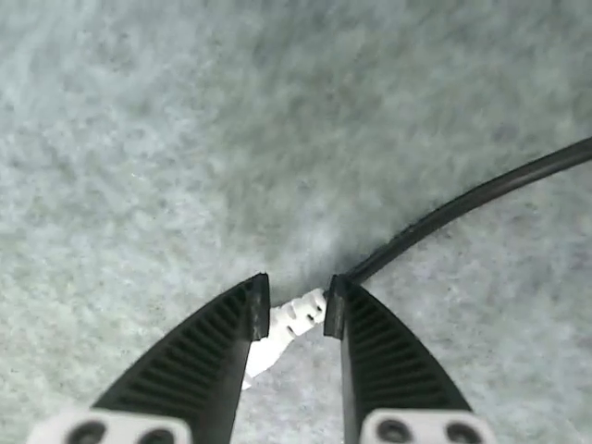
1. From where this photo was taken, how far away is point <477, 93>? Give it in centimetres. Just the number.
10.7
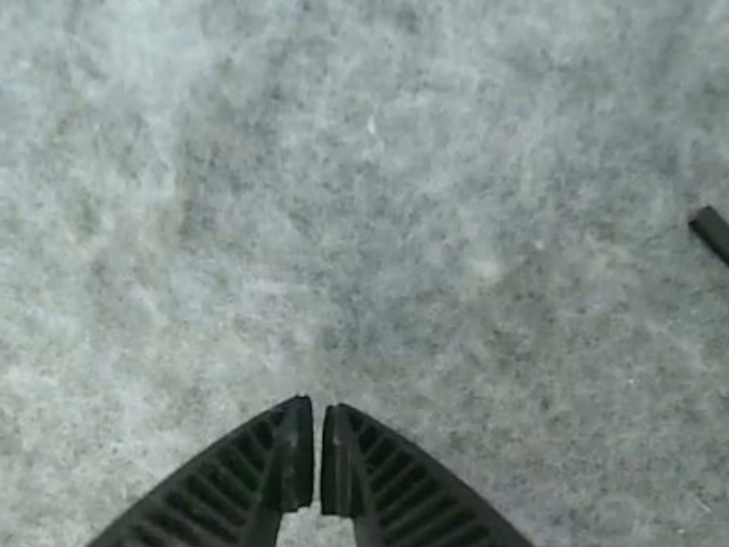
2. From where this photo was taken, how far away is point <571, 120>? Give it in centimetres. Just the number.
12.5
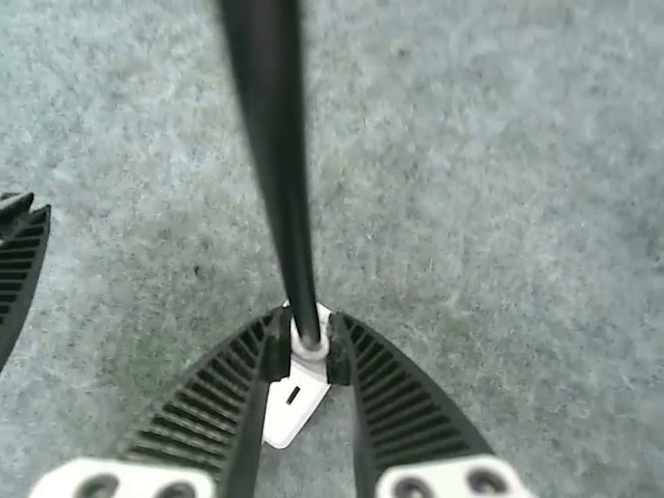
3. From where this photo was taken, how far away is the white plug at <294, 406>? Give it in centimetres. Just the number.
15.9
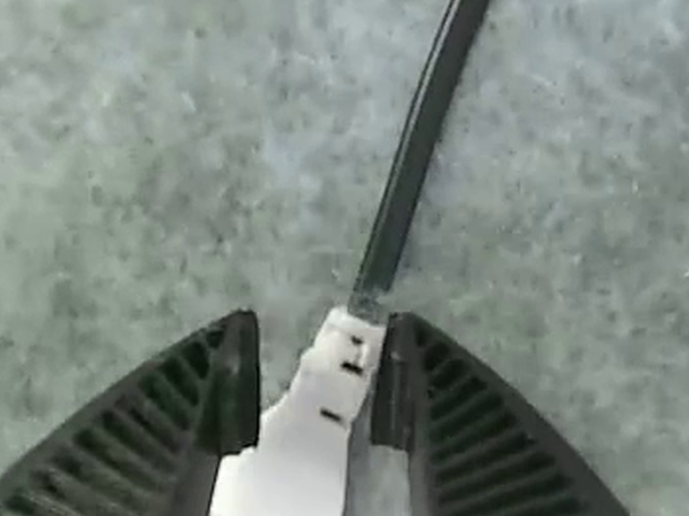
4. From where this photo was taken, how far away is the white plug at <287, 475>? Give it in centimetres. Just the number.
12.9
